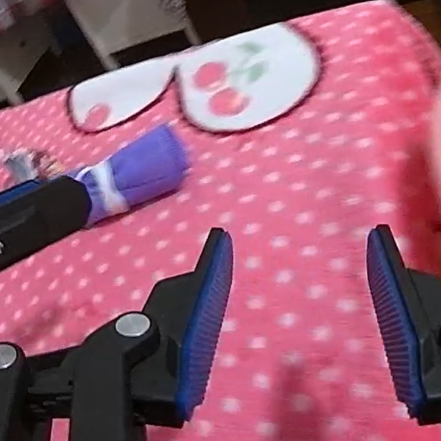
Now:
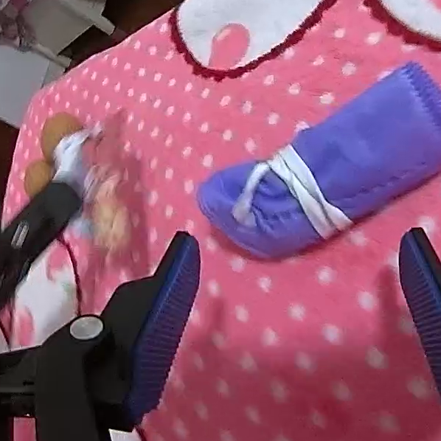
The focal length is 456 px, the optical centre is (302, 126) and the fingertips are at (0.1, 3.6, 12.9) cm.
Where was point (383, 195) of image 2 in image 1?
[143, 193]
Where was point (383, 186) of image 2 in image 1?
[142, 186]
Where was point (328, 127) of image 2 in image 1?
[120, 153]
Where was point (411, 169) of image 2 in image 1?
[157, 179]
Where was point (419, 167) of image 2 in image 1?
[162, 179]
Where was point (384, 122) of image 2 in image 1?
[145, 151]
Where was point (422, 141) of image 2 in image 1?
[163, 164]
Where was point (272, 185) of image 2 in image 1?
[89, 178]
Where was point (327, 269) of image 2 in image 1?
[110, 233]
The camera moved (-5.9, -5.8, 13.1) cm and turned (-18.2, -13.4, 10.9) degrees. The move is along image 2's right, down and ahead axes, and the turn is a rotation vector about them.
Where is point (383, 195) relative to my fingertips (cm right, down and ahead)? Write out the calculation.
Same point in image 1: (143, 193)
Lens distortion: small
Without the rotation = (143, 193) rotated by (18.2, 13.4, -10.9) degrees = (257, 65)
Shift in y = 65 − 195 = -130 px
Pixels from centre = 65 − 126 = -61 px
Depth = (focal length × move down − pixels from centre × move ahead) ÷ shift = (456 × (-5.8) − (-61) × 13.1) ÷ (-130) = (-2644.8 − (-799.1)) ÷ (-130) = -1845.7 ÷ (-130) = 14.2 cm
Right of the camera = (x − centre x) × depth ÷ focal length = (383 − 302) × 14.2 ÷ 456 = 2.5 cm
Down from the camera = (y − centre y) × depth ÷ focal length = (195 − 126) × 14.2 ÷ 456 = 2.1 cm
From the fingertips = (right, down, depth) − fingertips = (2.5, 2.1, 14.2) − (0.1, 3.6, 12.9) = (2.4, -1.5, 1.3) cm
Is that point where the fingertips would close? no
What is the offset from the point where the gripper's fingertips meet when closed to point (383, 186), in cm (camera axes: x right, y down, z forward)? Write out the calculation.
Same point in image 1: (142, 186)
Lens distortion: too large to triangulate
Estimated depth ≈ 14.5 cm
Right of the camera = (x − centre x) × depth ÷ focal length = (383 − 302) × 14.5 ÷ 456 = 2.6 cm
Down from the camera = (y − centre y) × depth ÷ focal length = (186 − 126) × 14.5 ÷ 456 = 1.9 cm
From the fingertips = (right, down, depth) − fingertips = (2.6, 1.9, 14.5) − (0.1, 3.6, 12.9) = (2.5, -1.7, 1.6) cm
Is that point where the fingertips would close? no
